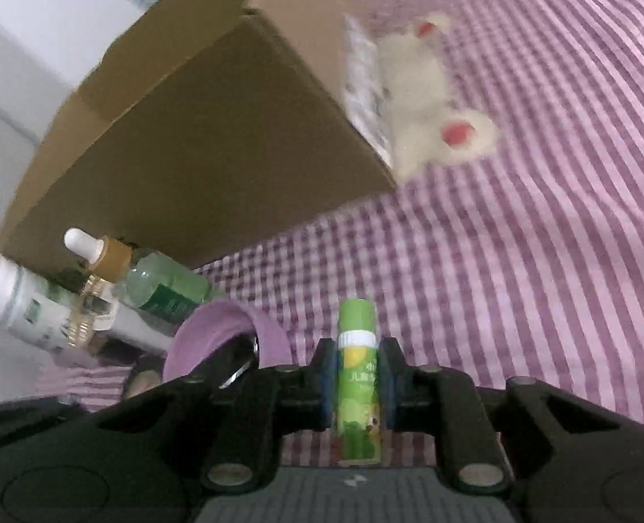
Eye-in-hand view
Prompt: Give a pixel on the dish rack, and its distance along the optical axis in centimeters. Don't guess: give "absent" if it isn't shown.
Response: absent

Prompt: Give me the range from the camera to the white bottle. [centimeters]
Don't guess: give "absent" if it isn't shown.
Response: 27.3

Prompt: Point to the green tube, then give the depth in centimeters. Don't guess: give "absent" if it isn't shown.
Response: <356, 320>, 13.3 cm

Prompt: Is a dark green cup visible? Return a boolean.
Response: False

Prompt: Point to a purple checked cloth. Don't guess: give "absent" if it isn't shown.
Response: <607, 243>

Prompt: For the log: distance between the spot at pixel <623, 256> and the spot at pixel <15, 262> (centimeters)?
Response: 40.4

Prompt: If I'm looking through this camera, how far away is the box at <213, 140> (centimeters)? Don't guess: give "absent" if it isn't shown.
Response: 19.7

